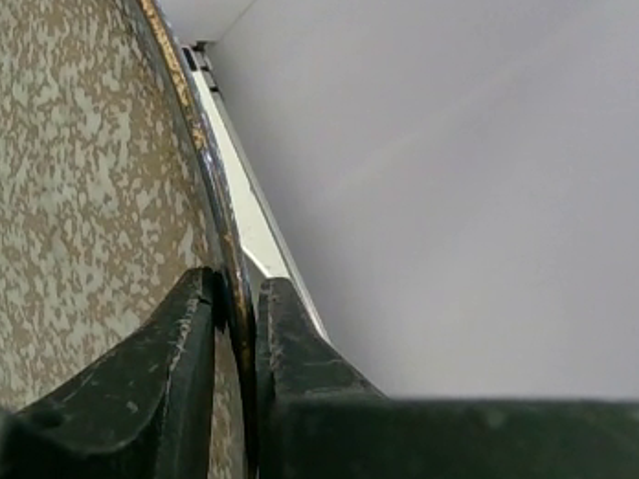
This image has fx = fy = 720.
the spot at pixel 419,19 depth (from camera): 27.7 in.
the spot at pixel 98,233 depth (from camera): 7.5 in.
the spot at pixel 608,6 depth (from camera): 23.4 in.
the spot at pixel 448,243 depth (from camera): 28.6 in.
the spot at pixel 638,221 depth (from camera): 24.0 in.
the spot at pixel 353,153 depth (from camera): 30.7 in.
